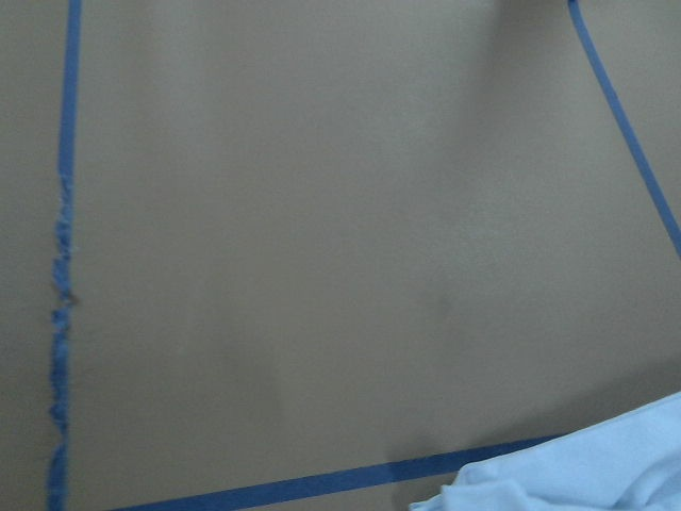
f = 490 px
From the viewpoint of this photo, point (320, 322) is 292 mm away.
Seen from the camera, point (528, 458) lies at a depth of 267 mm.
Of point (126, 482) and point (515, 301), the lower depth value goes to point (126, 482).
